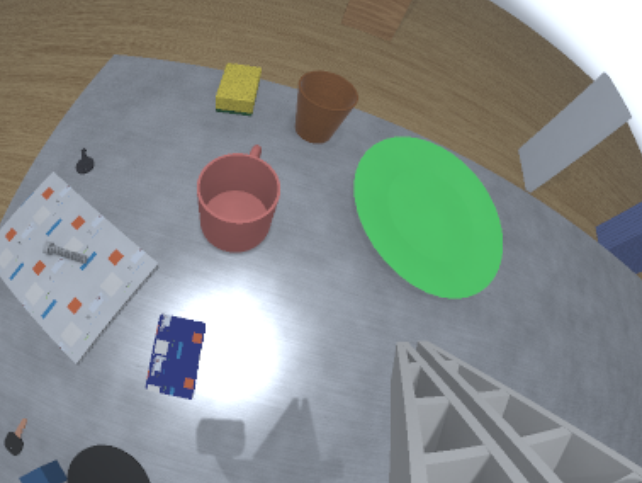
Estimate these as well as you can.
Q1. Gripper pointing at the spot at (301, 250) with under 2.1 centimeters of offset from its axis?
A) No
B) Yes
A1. A

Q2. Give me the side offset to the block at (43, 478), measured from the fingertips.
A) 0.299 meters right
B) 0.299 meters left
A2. B

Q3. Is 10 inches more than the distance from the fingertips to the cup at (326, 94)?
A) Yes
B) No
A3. B

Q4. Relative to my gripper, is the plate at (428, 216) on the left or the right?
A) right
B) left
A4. A

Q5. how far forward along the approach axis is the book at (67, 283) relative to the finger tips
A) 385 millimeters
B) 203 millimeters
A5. B

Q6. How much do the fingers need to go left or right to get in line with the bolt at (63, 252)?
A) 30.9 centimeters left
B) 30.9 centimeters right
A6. A

